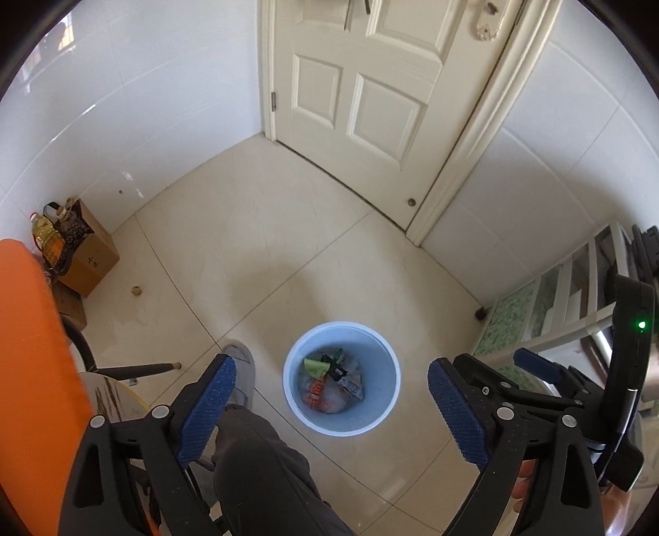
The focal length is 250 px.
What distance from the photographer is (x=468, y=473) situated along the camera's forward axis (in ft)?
2.086

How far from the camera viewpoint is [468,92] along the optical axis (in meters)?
0.443

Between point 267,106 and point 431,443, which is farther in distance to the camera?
point 267,106

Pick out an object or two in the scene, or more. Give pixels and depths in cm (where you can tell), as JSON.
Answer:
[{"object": "small brown scrap", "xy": [137, 291], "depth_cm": 73.9}, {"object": "pale blue waste bin", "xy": [389, 382]}, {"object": "tiled floor", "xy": [255, 231], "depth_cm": 89.9}, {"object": "cardboard box", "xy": [93, 258]}]

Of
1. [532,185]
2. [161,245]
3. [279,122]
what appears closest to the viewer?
[532,185]

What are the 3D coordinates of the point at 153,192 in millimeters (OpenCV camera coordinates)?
(-749, -381, 873)

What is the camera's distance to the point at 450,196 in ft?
2.364

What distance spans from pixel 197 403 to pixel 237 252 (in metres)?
0.845

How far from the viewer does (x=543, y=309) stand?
570 millimetres

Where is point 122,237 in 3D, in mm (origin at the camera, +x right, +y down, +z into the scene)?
(-866, -186, 816)

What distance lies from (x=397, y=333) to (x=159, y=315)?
2.642 ft

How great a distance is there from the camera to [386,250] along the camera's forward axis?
939mm

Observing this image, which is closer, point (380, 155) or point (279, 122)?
point (380, 155)

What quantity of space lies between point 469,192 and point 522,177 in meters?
0.185

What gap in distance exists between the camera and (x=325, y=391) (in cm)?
67.0

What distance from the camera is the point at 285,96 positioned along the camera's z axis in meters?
0.888

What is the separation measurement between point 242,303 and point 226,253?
0.197 meters

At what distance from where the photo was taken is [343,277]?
2.864 feet
